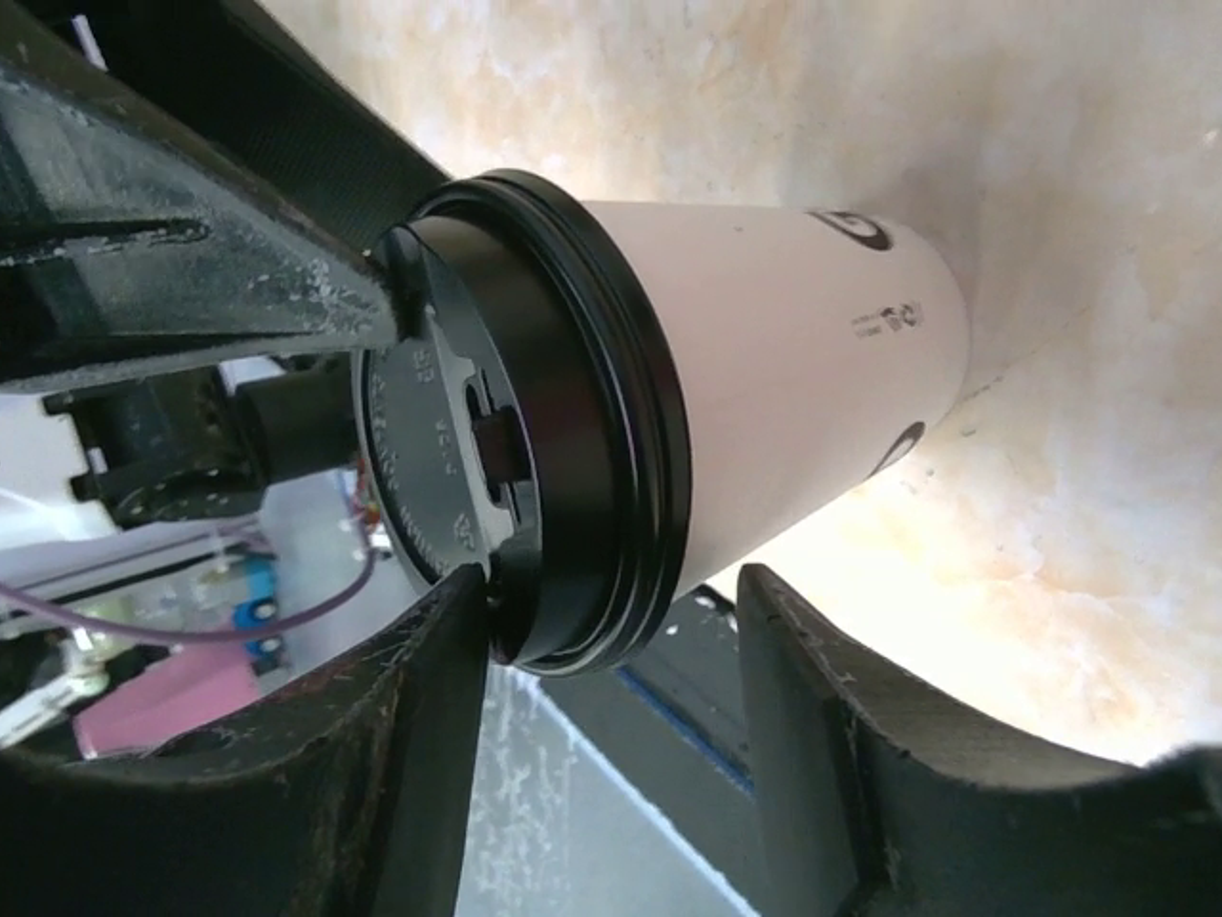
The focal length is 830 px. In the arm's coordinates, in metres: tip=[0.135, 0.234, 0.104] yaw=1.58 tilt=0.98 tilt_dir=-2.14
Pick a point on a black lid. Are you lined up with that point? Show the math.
Black lid: pixel (529, 373)
Spot straight below the gripper: (931, 450)
Gap right in the picture ~ 0.009 m, after correcting for the viewing angle (in raw pixels, the point is left of the landing spot)
Gap up in the picture ~ 0.044 m
Picture right, in the arm's axes = (cos(yaw), sin(yaw)) = (cos(1.58), sin(1.58)) = (-0.009, 1.000)
Picture up, in the arm's axes = (-sin(yaw), cos(yaw)) = (-1.000, -0.009)
Move = gap right * picture right + gap up * picture up = 0.009 * (-0.009, 1.000) + 0.044 * (-1.000, -0.009) = (-0.044, 0.009) m
New position = tip + move = (0.135, 0.234) + (-0.044, 0.009) = (0.091, 0.243) m
Distance to move = sqrt((-0.044)**2 + 0.009**2) = 0.045 m
Lined up (within 0.02 m)? 0.045 >= 0.02, so no
